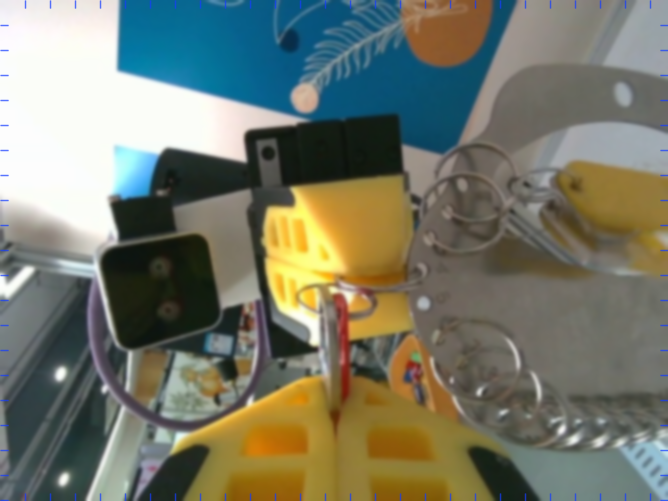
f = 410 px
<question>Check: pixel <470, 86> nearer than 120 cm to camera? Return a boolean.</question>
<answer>true</answer>
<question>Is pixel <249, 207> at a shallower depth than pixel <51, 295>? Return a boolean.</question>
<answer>true</answer>
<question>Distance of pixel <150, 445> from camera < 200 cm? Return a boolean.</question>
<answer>false</answer>
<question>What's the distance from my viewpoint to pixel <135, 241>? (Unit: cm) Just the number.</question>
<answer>15.6</answer>
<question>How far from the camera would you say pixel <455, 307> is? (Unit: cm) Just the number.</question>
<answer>10.8</answer>
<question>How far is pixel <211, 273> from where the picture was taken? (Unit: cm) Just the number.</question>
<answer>17.0</answer>
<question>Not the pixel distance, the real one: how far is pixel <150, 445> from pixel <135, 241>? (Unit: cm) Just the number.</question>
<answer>404.3</answer>
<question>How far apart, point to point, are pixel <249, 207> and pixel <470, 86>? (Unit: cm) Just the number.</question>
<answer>69.7</answer>
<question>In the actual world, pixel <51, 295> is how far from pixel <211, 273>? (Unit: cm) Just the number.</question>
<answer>455.1</answer>
